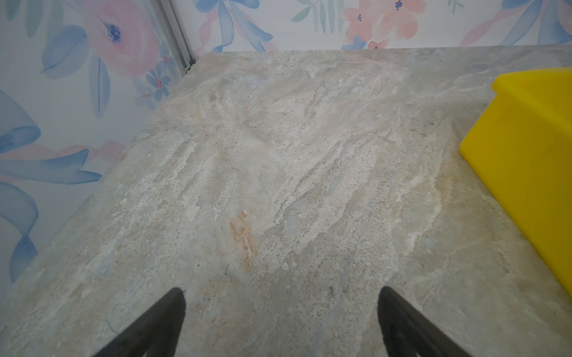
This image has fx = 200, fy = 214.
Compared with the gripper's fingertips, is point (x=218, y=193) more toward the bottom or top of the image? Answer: Top
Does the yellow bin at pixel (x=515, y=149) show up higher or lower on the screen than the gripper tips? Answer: Higher
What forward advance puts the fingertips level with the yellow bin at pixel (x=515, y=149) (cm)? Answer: Approx. 9.7 cm
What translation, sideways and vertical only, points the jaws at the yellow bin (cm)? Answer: Right 19.7 cm, then up 3.6 cm
